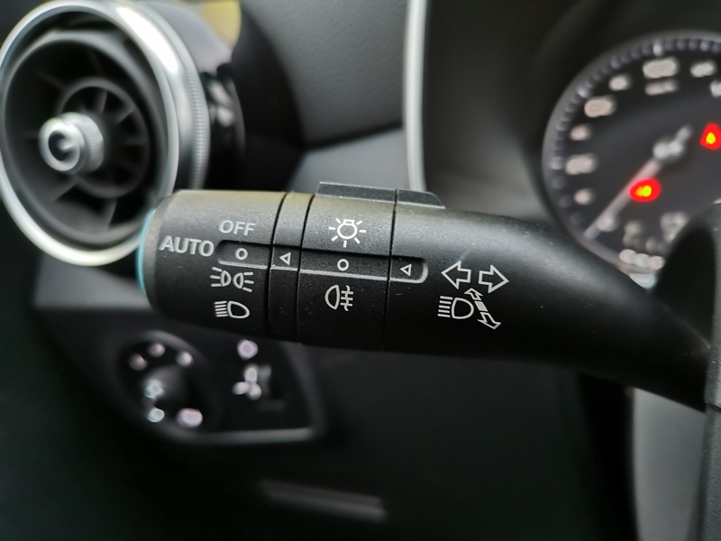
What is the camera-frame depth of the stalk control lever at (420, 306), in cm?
12.7
